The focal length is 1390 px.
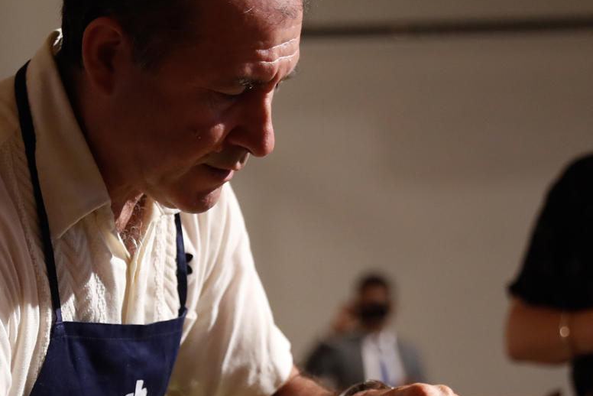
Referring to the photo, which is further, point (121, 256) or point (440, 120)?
point (440, 120)

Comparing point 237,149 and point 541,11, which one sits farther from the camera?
point 541,11

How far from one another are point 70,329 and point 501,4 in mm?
8646

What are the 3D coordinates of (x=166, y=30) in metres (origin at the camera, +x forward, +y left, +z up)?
(1.57, 0.15, 0.19)

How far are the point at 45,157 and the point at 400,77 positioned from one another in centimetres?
845

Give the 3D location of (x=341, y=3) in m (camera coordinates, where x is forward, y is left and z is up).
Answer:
(9.99, -0.31, 1.36)

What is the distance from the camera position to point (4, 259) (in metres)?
1.49

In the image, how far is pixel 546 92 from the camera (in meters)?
9.80

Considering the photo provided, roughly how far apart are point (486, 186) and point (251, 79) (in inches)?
326

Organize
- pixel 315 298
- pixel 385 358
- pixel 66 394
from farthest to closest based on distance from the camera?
pixel 315 298
pixel 385 358
pixel 66 394

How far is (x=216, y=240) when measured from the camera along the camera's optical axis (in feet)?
6.28

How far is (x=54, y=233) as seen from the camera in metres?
1.58

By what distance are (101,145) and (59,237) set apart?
13 cm

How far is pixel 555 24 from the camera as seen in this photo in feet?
32.2

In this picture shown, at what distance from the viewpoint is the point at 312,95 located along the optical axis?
992 cm

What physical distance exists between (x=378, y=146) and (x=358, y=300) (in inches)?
69.6

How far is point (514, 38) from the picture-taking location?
9.85m

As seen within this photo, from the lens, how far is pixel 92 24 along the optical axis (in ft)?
5.26

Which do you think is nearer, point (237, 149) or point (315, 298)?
point (237, 149)

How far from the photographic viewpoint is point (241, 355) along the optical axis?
6.40 feet

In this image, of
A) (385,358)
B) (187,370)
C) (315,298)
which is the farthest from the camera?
(315,298)

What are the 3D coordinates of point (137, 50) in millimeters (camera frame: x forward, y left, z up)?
(1589, 180, 167)

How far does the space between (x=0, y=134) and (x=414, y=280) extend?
8.20 m
